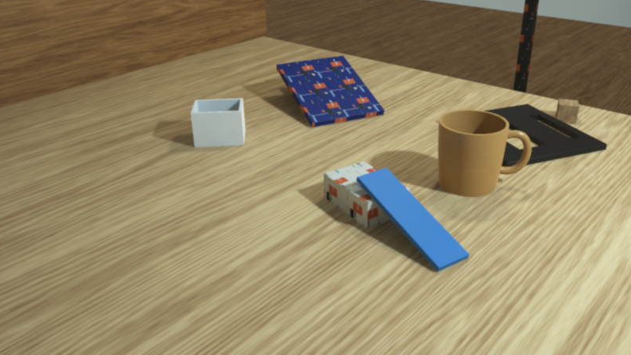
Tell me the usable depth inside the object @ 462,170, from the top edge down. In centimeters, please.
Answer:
8.2
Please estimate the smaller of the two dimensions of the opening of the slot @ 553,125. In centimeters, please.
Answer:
1.8
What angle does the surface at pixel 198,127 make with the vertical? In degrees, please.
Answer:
0
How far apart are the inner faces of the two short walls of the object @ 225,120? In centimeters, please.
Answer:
6.7
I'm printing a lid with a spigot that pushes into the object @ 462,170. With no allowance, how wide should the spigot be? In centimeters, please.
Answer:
8.0
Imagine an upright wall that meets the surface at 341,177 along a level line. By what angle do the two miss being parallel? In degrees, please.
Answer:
90
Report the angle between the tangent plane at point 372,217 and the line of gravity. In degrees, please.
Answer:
0
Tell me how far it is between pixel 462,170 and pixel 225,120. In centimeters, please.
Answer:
36.2
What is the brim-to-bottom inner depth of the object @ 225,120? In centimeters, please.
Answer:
5.1
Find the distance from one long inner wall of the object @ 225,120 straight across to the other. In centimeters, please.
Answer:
5.1
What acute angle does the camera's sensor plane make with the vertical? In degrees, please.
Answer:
27
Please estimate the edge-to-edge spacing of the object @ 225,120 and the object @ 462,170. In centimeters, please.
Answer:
29.8
